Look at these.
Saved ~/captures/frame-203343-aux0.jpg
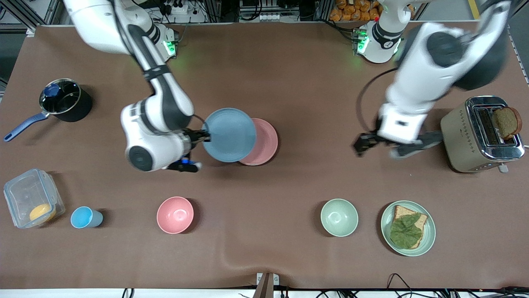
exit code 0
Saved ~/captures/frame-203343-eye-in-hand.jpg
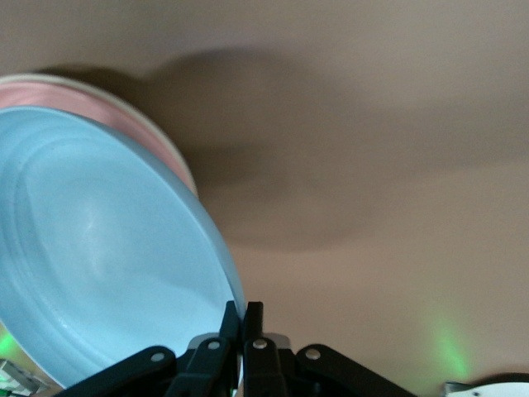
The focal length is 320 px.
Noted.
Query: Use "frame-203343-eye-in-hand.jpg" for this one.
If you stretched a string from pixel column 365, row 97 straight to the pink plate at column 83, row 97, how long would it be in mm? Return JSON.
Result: {"result_mm": 198}
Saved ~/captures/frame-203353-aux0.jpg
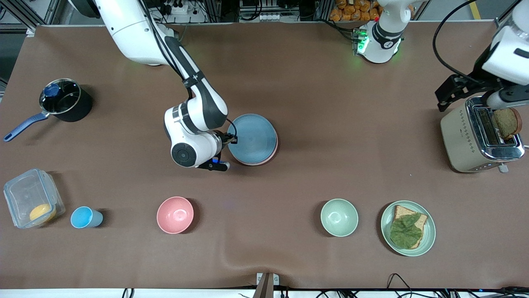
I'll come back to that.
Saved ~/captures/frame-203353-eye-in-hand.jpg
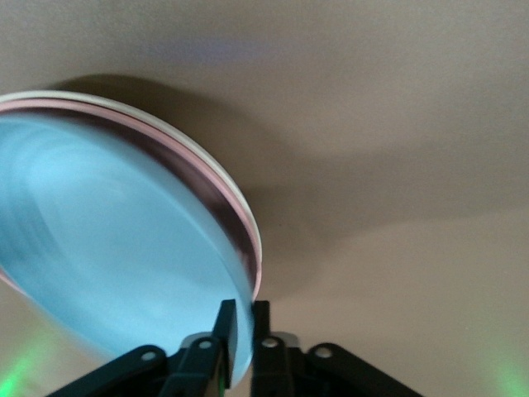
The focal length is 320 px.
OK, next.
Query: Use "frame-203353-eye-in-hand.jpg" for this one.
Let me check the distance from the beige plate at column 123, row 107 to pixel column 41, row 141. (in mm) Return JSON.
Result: {"result_mm": 46}
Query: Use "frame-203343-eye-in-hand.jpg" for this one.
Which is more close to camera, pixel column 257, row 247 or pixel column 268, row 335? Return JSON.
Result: {"result": "pixel column 268, row 335"}
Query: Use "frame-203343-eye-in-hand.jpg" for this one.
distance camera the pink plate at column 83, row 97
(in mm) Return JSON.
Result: {"result_mm": 226}
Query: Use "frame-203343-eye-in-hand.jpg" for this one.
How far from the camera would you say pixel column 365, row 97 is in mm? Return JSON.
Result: {"result_mm": 218}
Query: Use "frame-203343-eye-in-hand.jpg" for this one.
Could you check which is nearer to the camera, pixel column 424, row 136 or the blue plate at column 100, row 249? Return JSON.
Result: {"result": "blue plate at column 100, row 249"}
